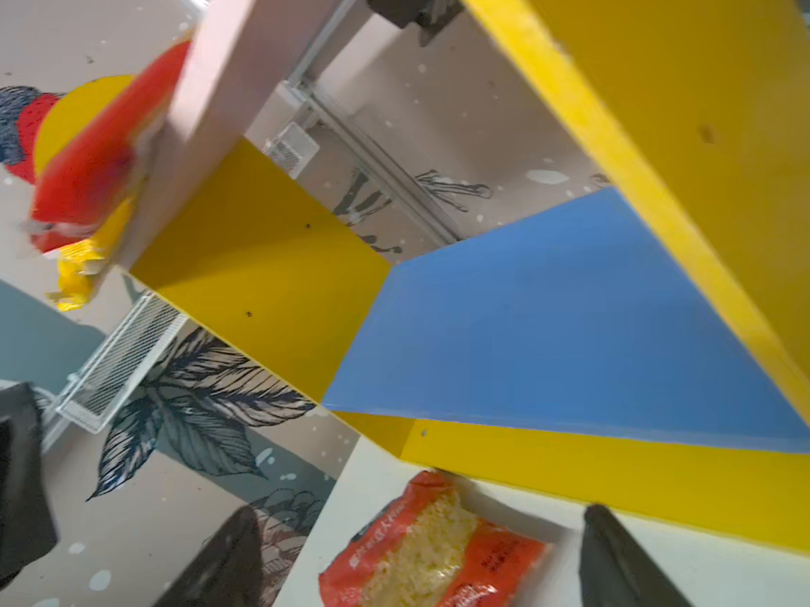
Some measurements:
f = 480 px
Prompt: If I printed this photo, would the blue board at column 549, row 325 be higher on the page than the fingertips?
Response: yes

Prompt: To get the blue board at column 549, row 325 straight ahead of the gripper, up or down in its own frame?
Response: down

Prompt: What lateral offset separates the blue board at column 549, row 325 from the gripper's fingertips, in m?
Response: right: 0.093 meters

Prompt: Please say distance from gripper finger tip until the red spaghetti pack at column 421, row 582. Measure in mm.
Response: 381 millimeters

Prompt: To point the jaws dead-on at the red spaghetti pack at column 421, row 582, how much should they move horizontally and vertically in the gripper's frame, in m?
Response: left: 0.001 meters, down: 0.331 meters

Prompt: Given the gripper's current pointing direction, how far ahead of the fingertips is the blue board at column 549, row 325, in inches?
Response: 9.2 inches

